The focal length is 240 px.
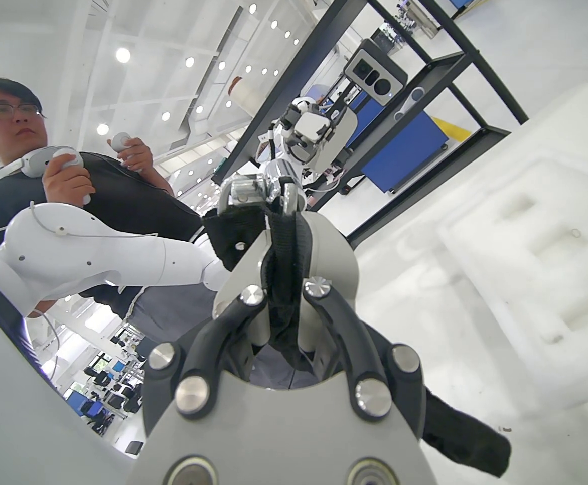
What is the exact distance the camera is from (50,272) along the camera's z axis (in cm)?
28.9

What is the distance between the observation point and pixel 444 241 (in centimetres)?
38.6

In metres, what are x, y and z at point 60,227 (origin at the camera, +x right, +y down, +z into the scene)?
(-0.311, -0.019, 0.304)

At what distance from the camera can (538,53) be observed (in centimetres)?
125.8

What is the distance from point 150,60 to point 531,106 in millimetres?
5223

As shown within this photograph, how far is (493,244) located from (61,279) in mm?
578

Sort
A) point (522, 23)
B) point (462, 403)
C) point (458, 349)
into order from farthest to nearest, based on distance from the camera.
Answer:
point (522, 23), point (458, 349), point (462, 403)

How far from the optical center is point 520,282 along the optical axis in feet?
0.86

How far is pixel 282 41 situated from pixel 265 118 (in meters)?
5.67

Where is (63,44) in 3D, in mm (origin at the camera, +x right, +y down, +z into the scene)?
(-2992, -2548, 2674)

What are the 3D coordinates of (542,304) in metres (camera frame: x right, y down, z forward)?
(0.256, 0.065, 0.232)

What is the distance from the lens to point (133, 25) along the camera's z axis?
10.713ft

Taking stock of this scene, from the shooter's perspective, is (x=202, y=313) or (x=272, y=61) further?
(x=272, y=61)

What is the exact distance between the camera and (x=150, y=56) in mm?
3797

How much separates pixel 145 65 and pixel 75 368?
220.21 inches

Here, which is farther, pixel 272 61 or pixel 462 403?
pixel 272 61

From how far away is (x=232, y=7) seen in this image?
13.747 ft

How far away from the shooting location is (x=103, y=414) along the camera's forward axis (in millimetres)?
4155

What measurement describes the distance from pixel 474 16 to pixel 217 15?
14.082 ft

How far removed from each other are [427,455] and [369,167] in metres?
1.39

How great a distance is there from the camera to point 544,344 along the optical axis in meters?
0.21

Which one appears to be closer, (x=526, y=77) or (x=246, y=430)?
(x=246, y=430)

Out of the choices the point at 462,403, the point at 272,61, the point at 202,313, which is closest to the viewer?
the point at 462,403
